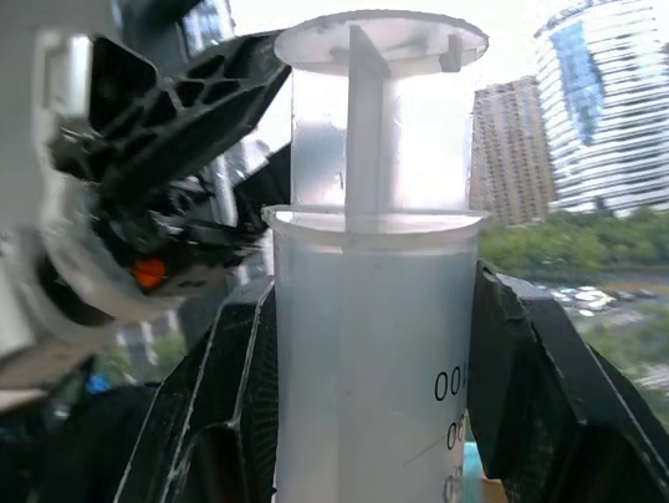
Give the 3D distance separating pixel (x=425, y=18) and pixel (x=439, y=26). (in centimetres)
0.4 centimeters
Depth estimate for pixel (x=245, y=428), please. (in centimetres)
6.4 centimeters
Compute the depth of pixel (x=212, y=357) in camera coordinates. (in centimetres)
7.1 centimeters
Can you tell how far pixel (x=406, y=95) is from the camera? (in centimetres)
8.6 centimeters
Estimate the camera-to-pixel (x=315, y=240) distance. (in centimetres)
8.2 centimeters
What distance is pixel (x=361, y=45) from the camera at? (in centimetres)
8.5 centimeters
